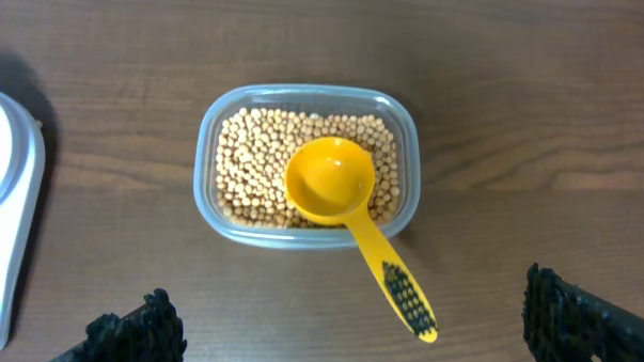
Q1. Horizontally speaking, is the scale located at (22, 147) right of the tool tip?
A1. no

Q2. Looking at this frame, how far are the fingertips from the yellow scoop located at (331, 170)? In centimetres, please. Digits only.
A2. 18.1

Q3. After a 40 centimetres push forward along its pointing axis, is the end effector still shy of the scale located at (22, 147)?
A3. no

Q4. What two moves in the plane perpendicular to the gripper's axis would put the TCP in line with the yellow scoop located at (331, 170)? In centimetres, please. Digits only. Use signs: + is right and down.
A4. [-0.6, 2.6]

